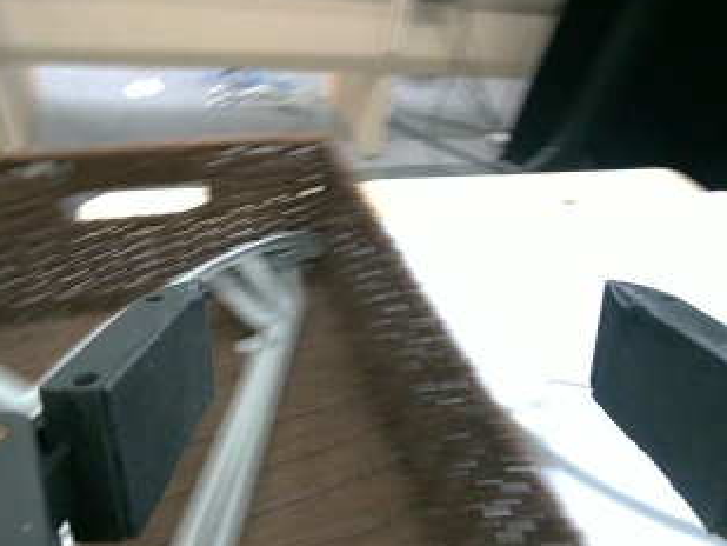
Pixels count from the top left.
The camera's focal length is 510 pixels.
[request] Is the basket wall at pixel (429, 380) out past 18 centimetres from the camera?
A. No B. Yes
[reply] B
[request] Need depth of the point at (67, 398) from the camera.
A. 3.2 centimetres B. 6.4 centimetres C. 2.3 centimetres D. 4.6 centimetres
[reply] B
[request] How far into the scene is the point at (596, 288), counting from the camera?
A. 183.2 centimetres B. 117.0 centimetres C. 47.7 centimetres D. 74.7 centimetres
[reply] C
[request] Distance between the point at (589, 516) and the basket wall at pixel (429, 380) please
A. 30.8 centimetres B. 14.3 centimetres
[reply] B
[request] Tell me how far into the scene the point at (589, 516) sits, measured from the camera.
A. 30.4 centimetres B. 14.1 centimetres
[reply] A
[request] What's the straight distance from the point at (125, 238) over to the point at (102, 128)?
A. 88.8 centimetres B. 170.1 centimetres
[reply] B
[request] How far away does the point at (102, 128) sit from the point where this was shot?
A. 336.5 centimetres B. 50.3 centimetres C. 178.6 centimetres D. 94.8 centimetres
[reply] C
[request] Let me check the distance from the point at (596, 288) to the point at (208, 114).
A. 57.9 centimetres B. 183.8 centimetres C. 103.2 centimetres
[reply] B
